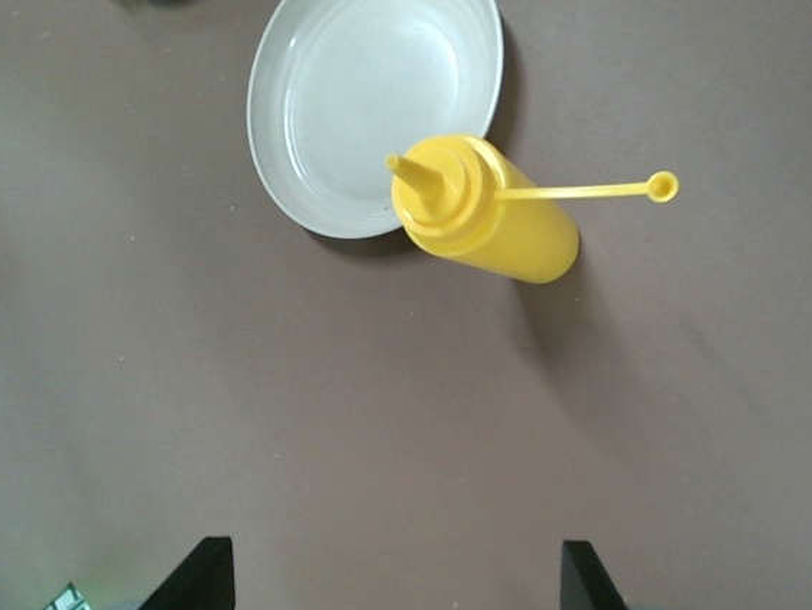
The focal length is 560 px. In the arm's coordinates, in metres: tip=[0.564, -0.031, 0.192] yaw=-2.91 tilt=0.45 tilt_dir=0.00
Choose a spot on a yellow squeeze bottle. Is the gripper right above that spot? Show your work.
Yellow squeeze bottle: pixel (467, 205)
Going straight down, the gripper lands at: (557, 441)
Offset right in the image ≈ 0.003 m
Offset up in the image ≈ 0.111 m
Image right, in the arm's axes = (cos(yaw), sin(yaw)) = (cos(-2.91), sin(-2.91)) = (-0.973, -0.230)
Image up, in the arm's axes = (-sin(yaw), cos(yaw)) = (0.230, -0.973)
Move = offset right × image right + offset up × image up = 0.003 × (-0.973, -0.230) + 0.111 × (0.230, -0.973) = (0.023, -0.109) m
New position = tip + move = (0.564, -0.031) + (0.023, -0.109) = (0.587, -0.140) m
Distance to move = √(0.023² + (-0.109)²) = 0.111 m
Lined up (within 0.02 m)? 0.111 ≥ 0.02, so no
